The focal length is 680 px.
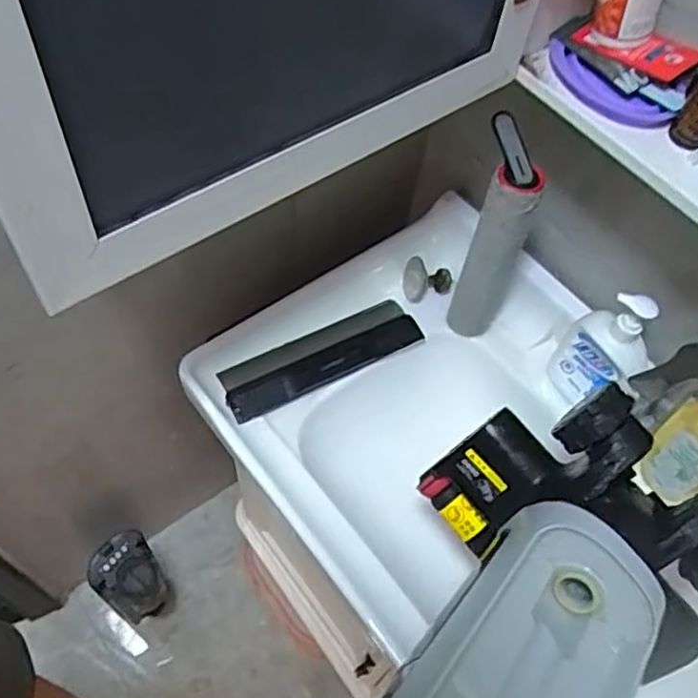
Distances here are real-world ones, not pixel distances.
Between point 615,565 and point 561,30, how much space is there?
50.0cm

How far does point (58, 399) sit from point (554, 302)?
0.68m

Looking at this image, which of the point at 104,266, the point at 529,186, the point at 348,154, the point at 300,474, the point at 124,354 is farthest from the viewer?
the point at 124,354

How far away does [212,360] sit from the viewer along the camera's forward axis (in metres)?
0.86

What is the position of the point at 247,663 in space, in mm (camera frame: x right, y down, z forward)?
(-211, 650, 1406)

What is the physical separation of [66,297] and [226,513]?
1.12 meters

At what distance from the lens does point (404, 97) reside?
1.883 feet

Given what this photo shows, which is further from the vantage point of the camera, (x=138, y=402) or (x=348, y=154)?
(x=138, y=402)

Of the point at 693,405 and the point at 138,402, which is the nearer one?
the point at 693,405

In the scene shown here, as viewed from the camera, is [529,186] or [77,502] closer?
[529,186]

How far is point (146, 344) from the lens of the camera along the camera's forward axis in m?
0.91

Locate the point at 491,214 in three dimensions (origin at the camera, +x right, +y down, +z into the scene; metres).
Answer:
(0.156, -0.148, 0.755)

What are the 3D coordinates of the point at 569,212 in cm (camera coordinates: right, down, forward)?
(27.3, -16.9, 85.2)

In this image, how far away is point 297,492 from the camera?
2.700 feet

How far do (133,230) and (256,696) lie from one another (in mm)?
1198

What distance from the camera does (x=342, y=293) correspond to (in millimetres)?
939

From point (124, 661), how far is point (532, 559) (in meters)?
1.17

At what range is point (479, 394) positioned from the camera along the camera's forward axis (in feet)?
2.93

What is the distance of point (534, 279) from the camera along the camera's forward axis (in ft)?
2.99

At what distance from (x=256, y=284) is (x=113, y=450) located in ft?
1.11

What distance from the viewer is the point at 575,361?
86.8 centimetres

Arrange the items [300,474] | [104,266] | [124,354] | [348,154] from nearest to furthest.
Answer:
[104,266] → [348,154] → [300,474] → [124,354]

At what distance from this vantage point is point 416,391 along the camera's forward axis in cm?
90.0
